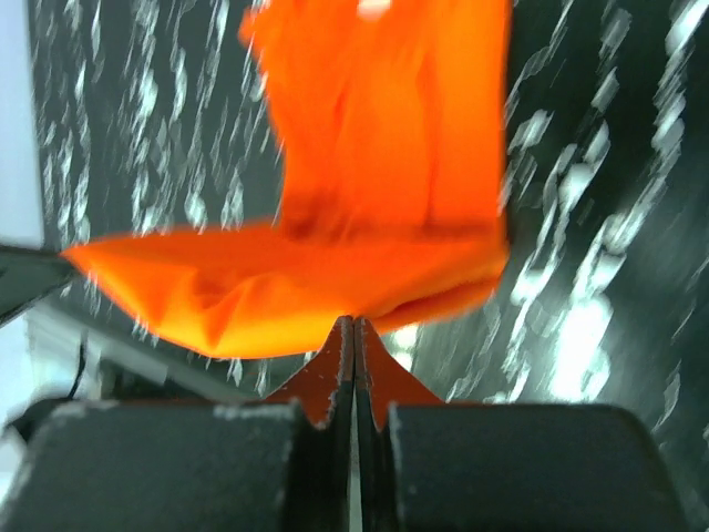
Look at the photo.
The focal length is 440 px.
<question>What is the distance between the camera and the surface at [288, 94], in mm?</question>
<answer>375 millimetres.</answer>
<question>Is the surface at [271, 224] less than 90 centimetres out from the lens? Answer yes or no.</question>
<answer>Yes.</answer>
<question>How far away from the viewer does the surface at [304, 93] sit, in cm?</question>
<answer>36.7 centimetres.</answer>
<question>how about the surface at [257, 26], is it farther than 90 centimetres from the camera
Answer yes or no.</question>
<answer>No.</answer>
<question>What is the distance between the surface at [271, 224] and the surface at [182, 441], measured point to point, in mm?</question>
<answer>393 millimetres.</answer>
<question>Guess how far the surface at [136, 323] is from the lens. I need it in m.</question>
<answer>0.557 metres.</answer>
